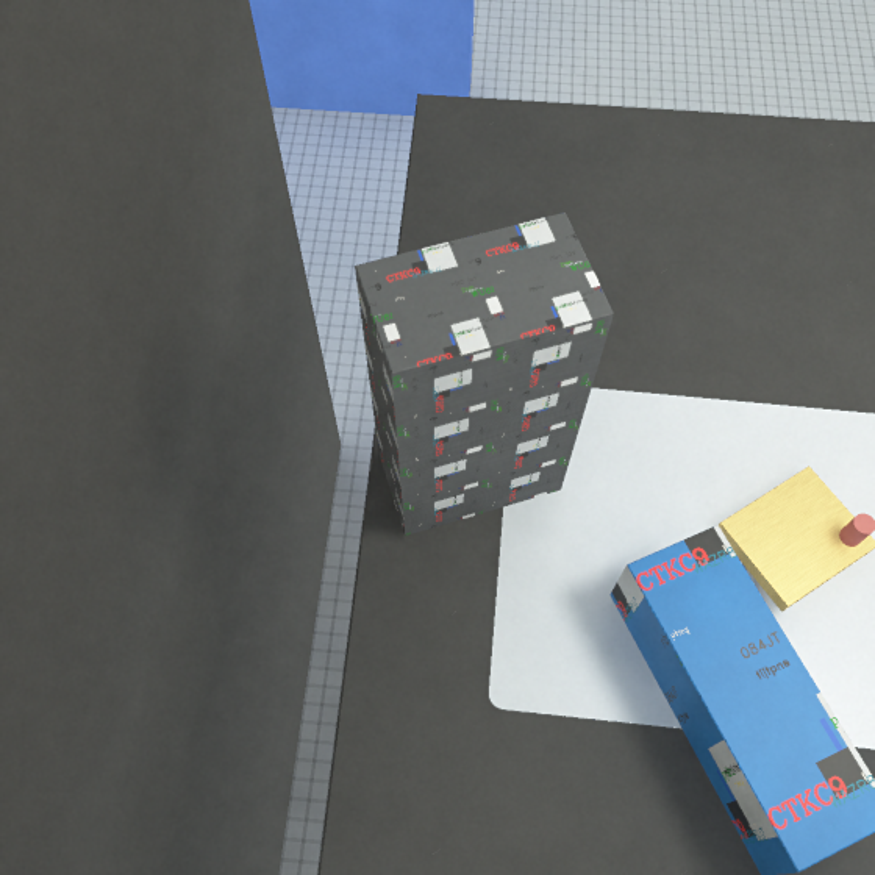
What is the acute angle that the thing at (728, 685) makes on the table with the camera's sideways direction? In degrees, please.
Roughly 66°.
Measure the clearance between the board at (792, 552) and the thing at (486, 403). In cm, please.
Roughly 13 centimeters.
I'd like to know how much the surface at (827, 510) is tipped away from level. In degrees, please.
Roughly 0°.
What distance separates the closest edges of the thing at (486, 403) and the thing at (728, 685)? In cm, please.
Roughly 9 centimeters.
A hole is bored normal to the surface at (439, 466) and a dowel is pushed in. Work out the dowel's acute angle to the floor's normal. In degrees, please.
Roughly 90°.
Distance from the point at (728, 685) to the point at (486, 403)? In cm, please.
Roughly 25 centimeters.
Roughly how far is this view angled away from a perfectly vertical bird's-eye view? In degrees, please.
Roughly 27°.
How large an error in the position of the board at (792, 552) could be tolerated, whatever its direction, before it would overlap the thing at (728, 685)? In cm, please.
Roughly 3 centimeters.
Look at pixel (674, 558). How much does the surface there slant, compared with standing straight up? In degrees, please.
Roughly 90°.
